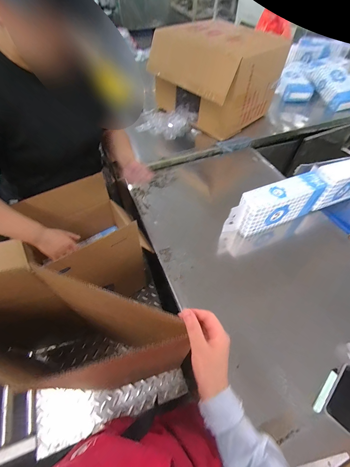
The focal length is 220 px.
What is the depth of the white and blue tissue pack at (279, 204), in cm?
84.9
